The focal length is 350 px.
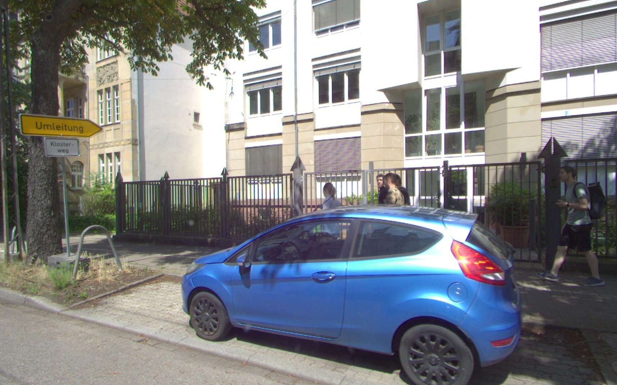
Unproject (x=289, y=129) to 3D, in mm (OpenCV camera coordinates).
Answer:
(-866, -2729, 16051)

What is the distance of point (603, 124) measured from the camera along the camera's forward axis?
36.0ft

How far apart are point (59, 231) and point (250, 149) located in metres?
10.6

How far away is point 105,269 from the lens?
23.2 feet

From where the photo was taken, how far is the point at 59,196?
7.34 metres

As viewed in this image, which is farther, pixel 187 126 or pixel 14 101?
pixel 187 126

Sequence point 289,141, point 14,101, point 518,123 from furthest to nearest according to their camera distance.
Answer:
1. point 289,141
2. point 518,123
3. point 14,101

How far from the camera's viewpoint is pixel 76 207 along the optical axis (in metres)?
22.4

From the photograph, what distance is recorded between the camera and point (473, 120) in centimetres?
1952

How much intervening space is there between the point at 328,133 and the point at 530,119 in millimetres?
7257

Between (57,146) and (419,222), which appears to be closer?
(419,222)

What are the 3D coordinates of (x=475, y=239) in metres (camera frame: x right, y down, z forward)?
(1.41, 0.38, 3.01)

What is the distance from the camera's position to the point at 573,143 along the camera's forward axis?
37.0 feet

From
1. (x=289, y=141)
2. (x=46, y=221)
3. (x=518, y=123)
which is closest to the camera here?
(x=46, y=221)

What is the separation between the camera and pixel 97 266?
283 inches

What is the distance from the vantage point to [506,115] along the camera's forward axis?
12.1 metres

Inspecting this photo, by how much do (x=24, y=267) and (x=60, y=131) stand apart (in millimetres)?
2768

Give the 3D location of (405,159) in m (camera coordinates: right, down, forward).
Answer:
(3.84, -1.24, 14.20)

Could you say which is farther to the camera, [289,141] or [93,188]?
[93,188]

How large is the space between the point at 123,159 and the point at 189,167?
15.1 feet

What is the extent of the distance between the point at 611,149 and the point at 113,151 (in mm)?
24277

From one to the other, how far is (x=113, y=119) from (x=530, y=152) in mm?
22444

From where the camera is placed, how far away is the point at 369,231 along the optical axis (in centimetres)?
328
